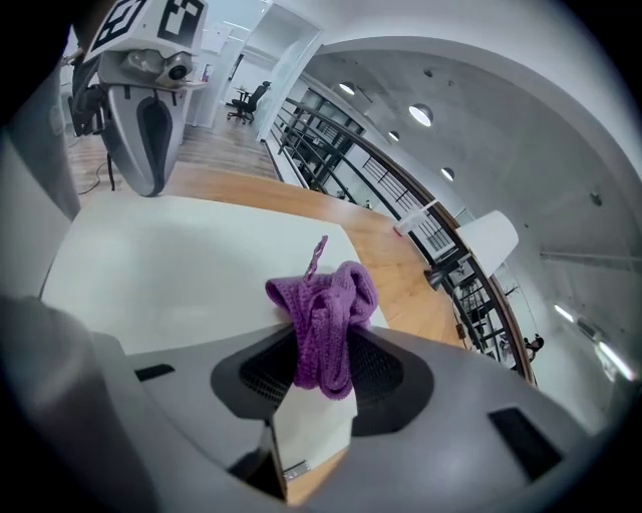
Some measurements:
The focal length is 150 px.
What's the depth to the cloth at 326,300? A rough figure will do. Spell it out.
ten centimetres
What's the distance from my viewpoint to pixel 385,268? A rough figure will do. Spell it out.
thirty-eight centimetres
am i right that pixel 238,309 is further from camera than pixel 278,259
no
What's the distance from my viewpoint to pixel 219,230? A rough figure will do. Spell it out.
twelve centimetres
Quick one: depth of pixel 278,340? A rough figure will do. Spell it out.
eight centimetres
